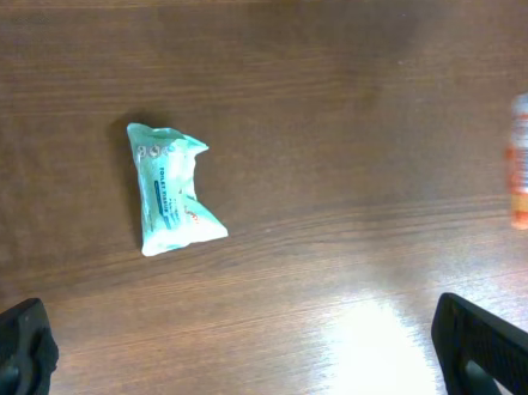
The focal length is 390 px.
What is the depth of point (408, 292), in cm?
45.6
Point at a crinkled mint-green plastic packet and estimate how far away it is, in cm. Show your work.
Position in the image: (180, 223)
Edges: (170, 128), (185, 246)
Span in pixels = √((185 − 170)² + (246 − 128)²) = 119 px
True span ≈ 11.2 cm
Distance = focal length × true span / span in pixels = 390 × 11.2 / 119 = 36.7 cm
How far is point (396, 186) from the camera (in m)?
0.449
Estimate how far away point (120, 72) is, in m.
0.382
